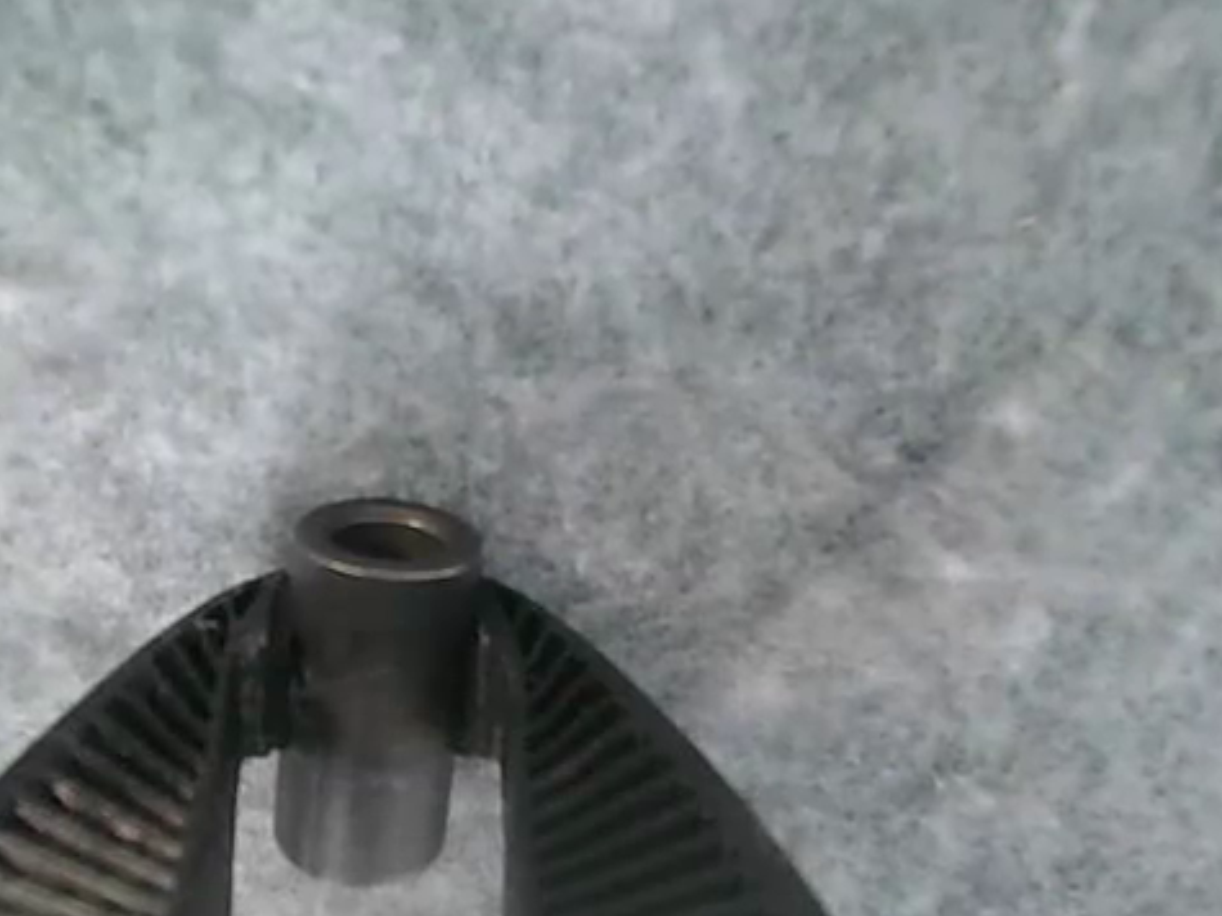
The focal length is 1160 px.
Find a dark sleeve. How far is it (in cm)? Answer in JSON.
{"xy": [371, 762], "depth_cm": 11.1}
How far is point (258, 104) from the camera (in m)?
0.105
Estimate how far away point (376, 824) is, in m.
0.114
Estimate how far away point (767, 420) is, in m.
0.115
